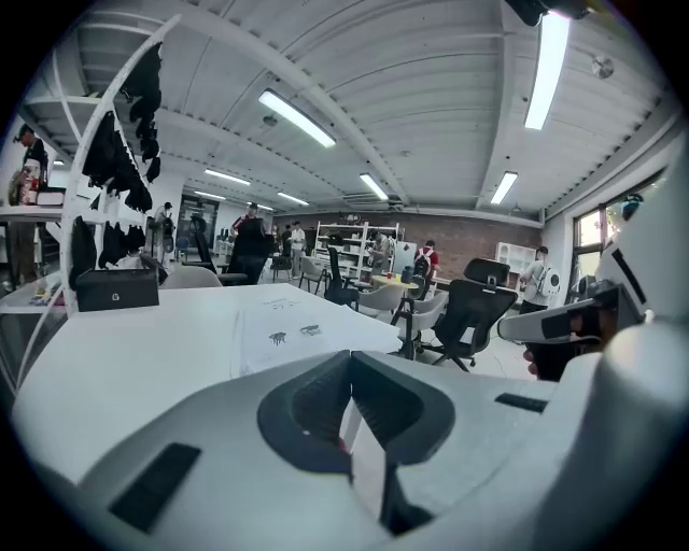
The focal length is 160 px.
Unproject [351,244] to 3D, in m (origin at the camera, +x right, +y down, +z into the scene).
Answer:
(0.146, -0.843, 4.829)

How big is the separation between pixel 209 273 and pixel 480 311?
1781mm

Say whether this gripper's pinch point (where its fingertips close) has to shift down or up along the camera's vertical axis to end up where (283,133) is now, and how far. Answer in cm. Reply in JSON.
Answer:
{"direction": "up", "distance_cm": 242.6}

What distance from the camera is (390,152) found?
239.5 centimetres

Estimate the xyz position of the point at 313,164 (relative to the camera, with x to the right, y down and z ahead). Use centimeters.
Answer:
(-73.8, -244.8, 321.6)

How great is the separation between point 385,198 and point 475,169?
2.01m

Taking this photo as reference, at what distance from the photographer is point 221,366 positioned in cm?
19.2

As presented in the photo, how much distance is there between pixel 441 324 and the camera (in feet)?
4.16

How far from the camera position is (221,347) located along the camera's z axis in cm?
23.3

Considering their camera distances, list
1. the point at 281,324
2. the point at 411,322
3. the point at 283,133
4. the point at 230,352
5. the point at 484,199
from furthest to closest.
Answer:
the point at 484,199
the point at 283,133
the point at 411,322
the point at 281,324
the point at 230,352

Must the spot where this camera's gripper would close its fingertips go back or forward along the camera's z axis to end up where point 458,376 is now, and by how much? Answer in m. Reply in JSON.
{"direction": "back", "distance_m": 0.054}

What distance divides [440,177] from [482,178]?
833mm

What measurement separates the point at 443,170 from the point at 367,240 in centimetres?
258.1

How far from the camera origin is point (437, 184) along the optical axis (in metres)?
3.08

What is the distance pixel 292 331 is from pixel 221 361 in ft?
0.46

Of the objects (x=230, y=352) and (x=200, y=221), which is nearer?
(x=230, y=352)

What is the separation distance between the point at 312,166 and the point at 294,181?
1.03m

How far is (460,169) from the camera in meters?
2.29

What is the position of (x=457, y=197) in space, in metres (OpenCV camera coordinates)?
(2.765, -1.892, 3.401)

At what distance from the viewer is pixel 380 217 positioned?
4.71m

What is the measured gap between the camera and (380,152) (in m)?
2.46

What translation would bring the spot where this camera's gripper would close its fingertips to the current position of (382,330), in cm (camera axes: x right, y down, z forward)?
(9.2, 10.8, 31.8)

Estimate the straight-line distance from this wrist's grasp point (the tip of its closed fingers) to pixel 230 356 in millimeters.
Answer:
244

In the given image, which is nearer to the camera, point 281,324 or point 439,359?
point 281,324

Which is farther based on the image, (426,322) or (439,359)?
(439,359)

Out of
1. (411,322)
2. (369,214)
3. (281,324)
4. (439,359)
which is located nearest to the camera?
(281,324)

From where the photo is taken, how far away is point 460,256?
3778mm
